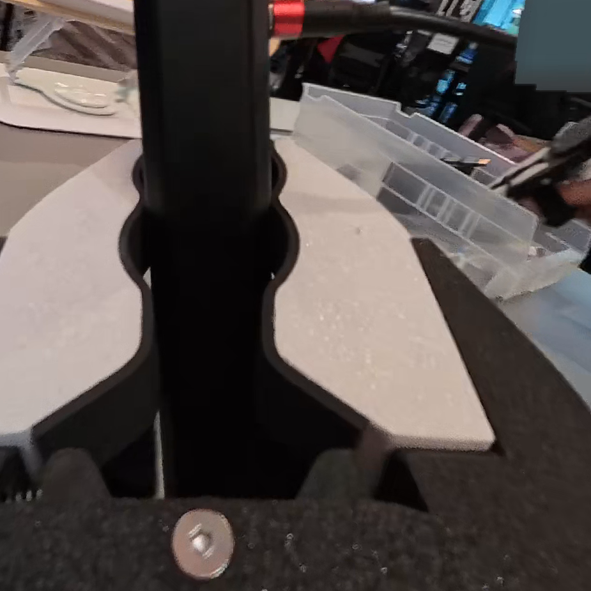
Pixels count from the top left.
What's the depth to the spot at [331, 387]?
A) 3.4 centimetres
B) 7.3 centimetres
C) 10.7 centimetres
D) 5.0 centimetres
B

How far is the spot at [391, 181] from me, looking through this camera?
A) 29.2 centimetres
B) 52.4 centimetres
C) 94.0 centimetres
B

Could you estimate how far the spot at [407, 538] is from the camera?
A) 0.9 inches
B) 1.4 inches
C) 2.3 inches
C

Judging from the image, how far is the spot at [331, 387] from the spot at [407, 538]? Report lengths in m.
0.020 metres

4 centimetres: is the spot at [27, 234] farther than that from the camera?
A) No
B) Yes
B

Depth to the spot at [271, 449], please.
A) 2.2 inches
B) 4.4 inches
B

